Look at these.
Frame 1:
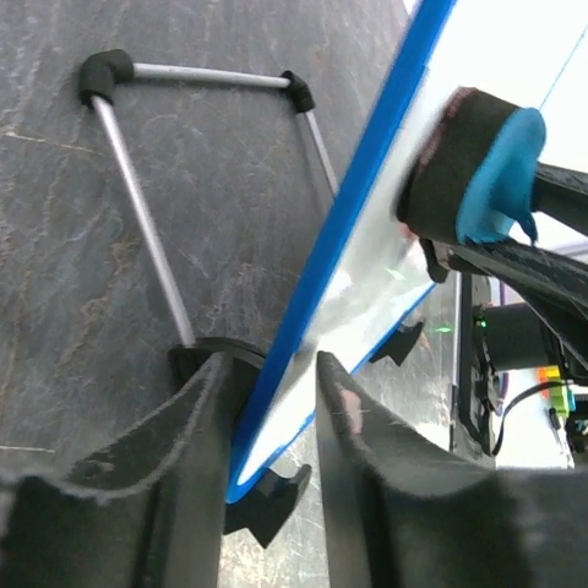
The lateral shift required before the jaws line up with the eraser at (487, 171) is 5.0 centimetres to the right.
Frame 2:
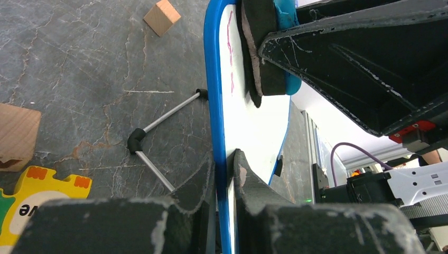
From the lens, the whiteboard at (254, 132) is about 16.4 centimetres away.
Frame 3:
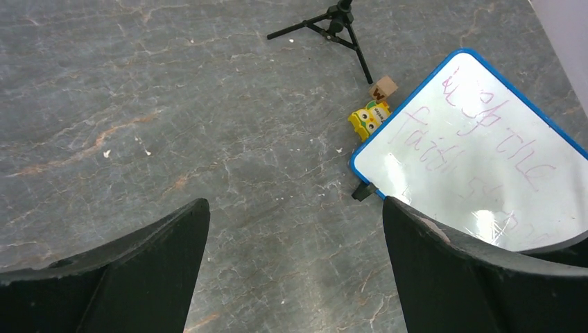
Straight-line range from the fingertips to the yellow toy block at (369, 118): 35.0 centimetres.
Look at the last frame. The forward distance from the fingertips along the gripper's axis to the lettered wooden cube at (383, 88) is 32.0 centimetres.
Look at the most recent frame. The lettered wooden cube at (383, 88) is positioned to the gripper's right.
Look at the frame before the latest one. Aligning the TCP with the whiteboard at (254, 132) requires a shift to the right.
